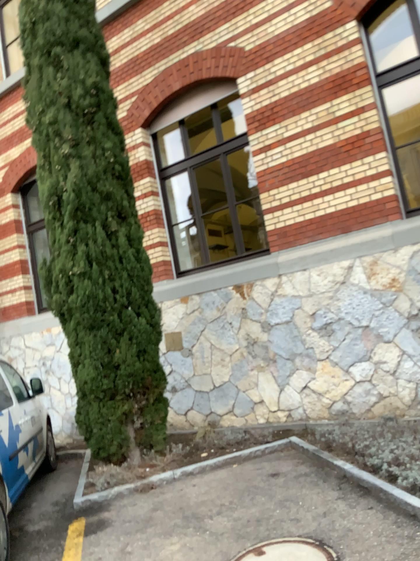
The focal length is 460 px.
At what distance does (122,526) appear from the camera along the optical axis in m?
3.80

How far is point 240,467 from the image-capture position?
15.2ft

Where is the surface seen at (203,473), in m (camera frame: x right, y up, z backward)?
(-0.06, -2.01, -4.65)

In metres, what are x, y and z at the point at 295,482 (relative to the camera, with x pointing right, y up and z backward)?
(0.74, -1.78, -3.94)

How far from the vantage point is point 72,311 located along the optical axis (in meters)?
4.94

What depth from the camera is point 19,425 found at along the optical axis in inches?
181

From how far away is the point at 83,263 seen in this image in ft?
16.3

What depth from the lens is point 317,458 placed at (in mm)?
4363

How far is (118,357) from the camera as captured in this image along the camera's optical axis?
16.1 ft

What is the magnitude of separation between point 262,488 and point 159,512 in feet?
2.94

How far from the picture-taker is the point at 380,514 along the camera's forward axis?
3.05m

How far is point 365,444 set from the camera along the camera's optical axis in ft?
12.3

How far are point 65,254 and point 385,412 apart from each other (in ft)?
12.0

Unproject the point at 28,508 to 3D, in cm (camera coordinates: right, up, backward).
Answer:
(-174, -225, -444)
